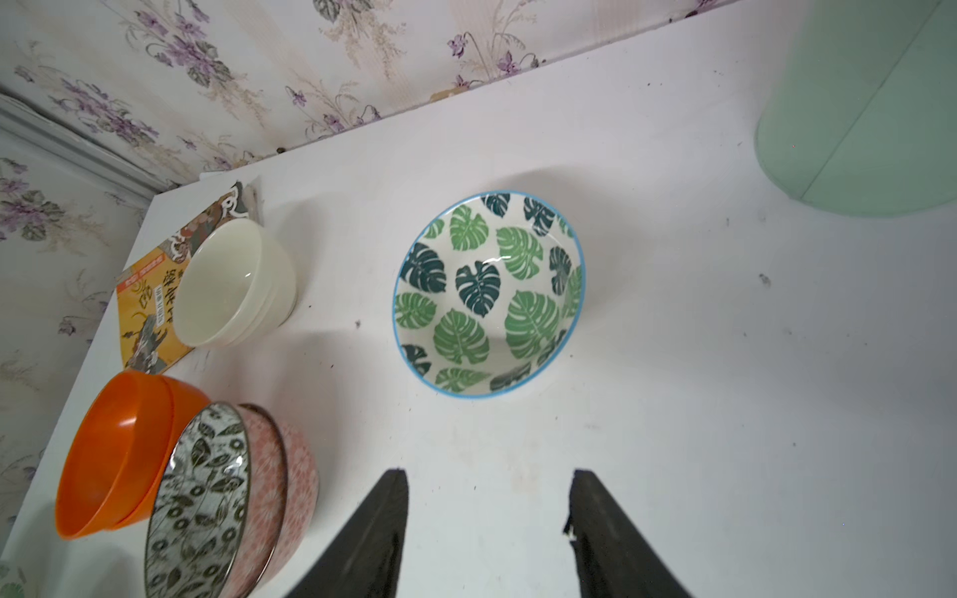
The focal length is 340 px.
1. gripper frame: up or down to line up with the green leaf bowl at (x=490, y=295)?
Down.
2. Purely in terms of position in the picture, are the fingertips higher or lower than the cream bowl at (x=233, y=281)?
Lower.
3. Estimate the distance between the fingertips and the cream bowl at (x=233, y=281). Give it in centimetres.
Roughly 36.6cm.
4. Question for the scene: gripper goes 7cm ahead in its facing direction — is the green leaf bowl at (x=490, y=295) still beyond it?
Yes.
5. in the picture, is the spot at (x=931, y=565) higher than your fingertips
No.
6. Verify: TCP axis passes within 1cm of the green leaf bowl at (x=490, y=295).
No.
